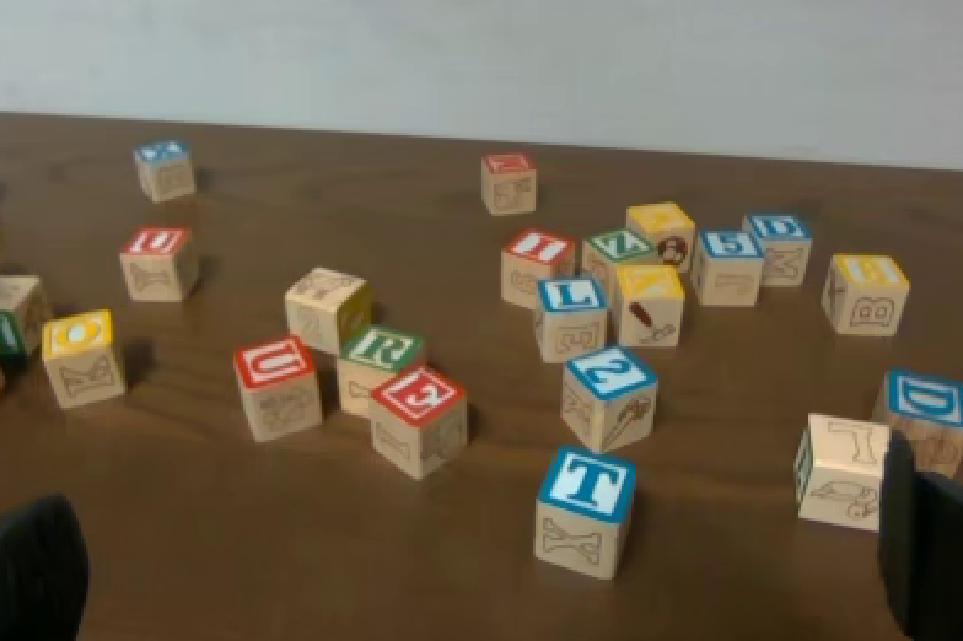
The sideways correction needed to align the end effector with the yellow-faced cube at (863, 286) is 19.3cm right.
To reach the plain cube at (841, 448), the hand has to go right.
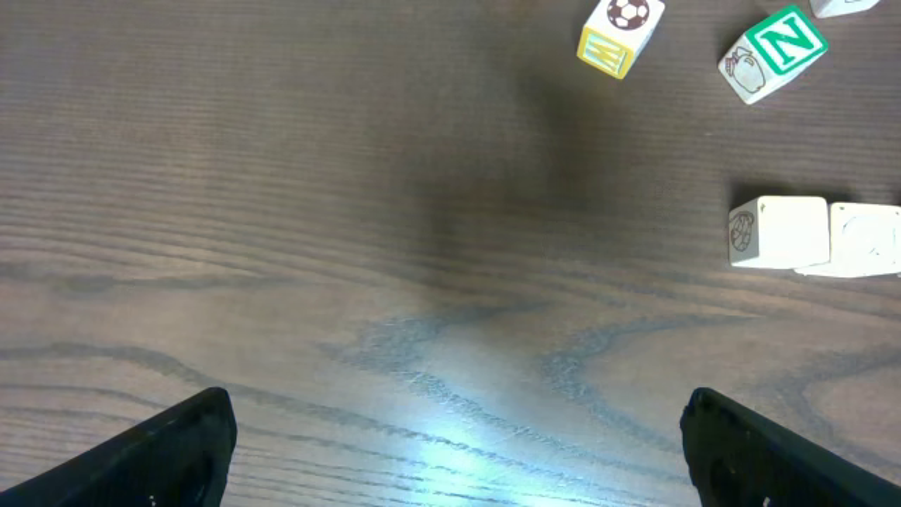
The sideways correction needed to align the end effector with the soccer-ball cube at (627, 20) is 8.8cm right.
To reach the plain cube at (777, 224), the hand has to go right.
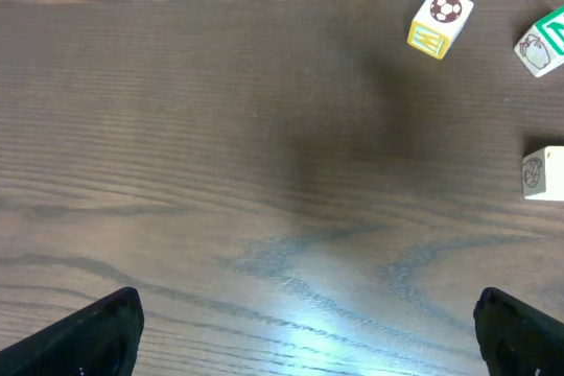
The sideways correction needed to align the end effector with the plain cube at (561, 167) is 15.6cm right.
